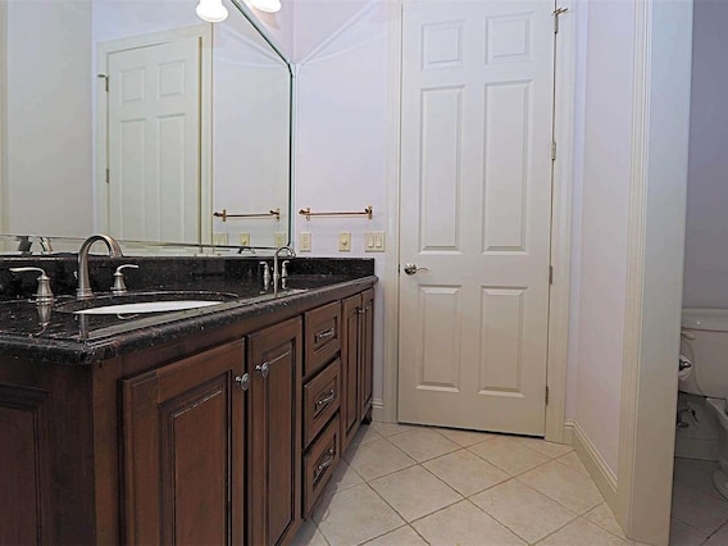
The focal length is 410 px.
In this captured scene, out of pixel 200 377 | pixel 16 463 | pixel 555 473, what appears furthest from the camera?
pixel 555 473

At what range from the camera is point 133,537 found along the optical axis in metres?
0.60

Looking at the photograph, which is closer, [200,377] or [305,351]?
[200,377]

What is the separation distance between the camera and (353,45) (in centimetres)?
231

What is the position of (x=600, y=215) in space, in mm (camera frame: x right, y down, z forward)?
(1016, -245, 1764)

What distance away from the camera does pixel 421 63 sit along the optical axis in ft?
7.28

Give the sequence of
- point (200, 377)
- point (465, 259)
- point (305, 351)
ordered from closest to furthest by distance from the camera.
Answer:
point (200, 377), point (305, 351), point (465, 259)

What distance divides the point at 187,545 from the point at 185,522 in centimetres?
5

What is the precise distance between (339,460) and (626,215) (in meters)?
1.46

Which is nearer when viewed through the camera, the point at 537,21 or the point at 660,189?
the point at 660,189

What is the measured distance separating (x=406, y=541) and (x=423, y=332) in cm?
109

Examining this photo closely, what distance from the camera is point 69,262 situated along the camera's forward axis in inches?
42.5

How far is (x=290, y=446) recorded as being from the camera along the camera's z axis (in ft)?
3.83

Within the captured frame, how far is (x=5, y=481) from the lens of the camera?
592mm

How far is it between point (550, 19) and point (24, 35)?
2181 millimetres

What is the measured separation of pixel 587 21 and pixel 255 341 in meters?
2.19

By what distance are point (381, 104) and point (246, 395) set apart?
1859 mm

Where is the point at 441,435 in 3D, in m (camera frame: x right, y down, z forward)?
(0.41, 0.87, 2.19)

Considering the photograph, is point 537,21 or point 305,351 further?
point 537,21

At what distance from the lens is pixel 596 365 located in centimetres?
179

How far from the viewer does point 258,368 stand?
96 centimetres

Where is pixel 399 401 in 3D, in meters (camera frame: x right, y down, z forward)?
(0.20, 0.73, 2.31)

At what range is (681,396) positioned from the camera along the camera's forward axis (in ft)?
6.16
